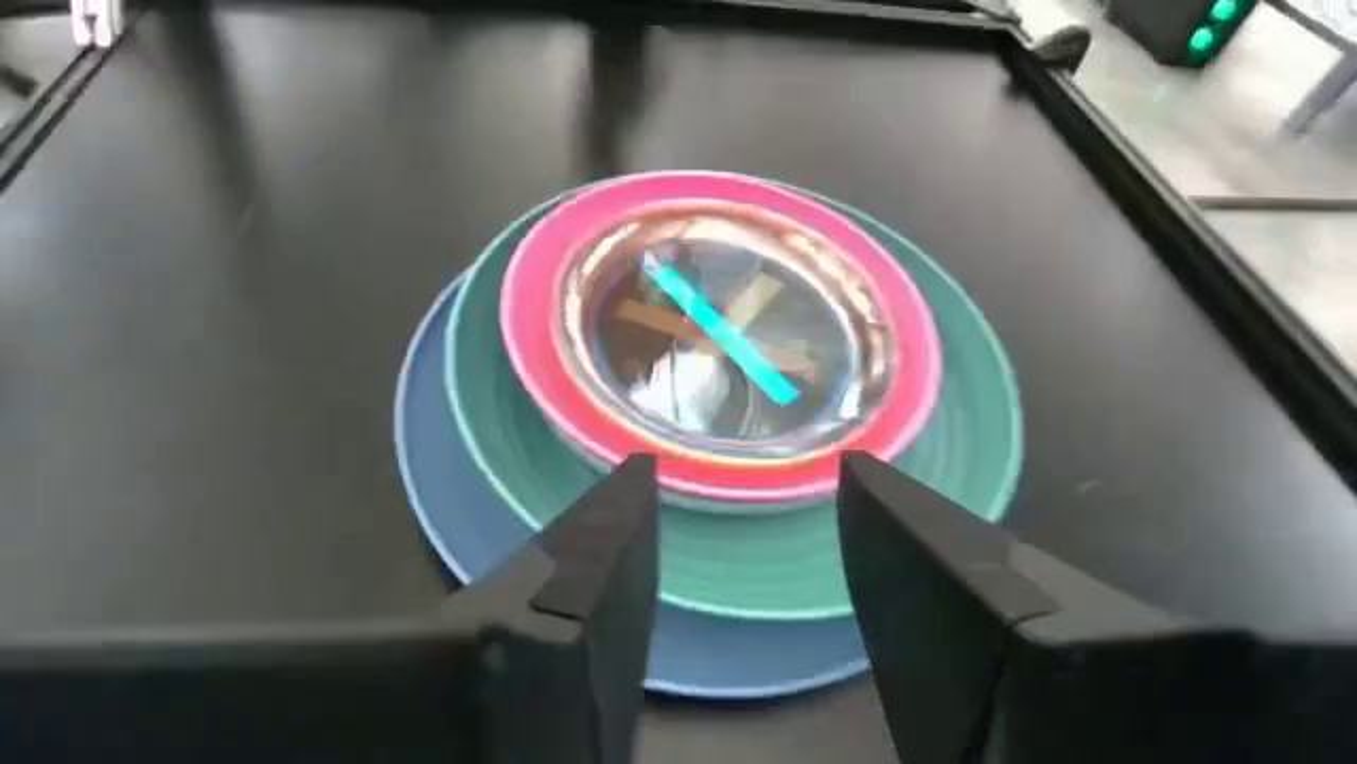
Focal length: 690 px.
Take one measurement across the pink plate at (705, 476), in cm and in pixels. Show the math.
True span ≈ 18.9 cm
Edges: (518, 250), (923, 424)
Span in pixels = sqrt((923 - 518)^2 + (424 - 250)^2) = 441 px
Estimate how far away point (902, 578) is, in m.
0.081
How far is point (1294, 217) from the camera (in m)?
2.290
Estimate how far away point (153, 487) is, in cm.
27.6
